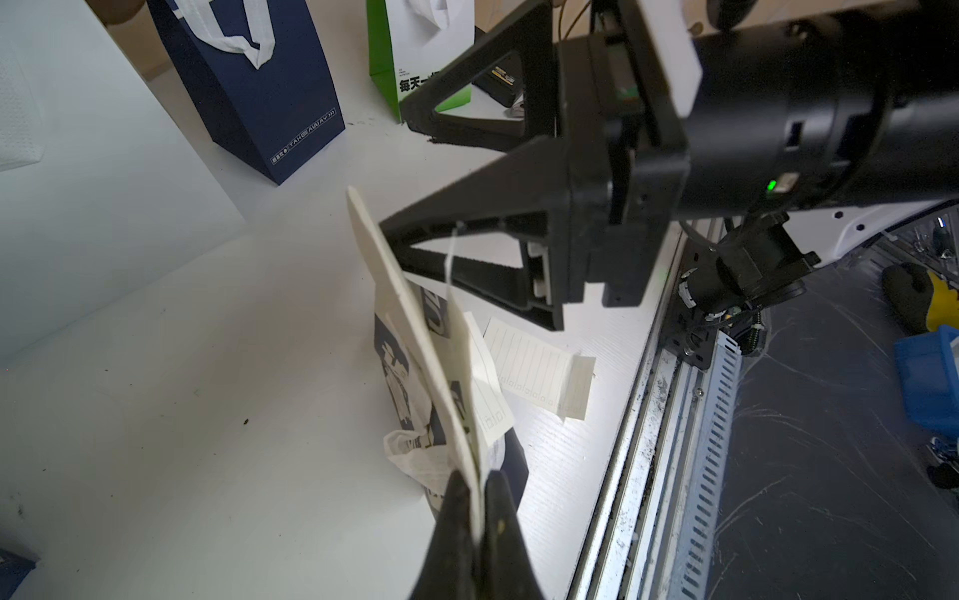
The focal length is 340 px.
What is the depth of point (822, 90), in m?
0.097
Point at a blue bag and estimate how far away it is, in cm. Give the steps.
Pixel: (261, 90)
Edges: (193, 101), (318, 39)
Size in the image = √((318 - 193)² + (101 - 39)²) = 140 px
Real size ≈ 13.9 cm
Depth = focal length × real size / size in the image = 340 × 13.9 / 140 = 33.8 cm
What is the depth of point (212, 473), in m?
0.288
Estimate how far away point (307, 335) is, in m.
0.346
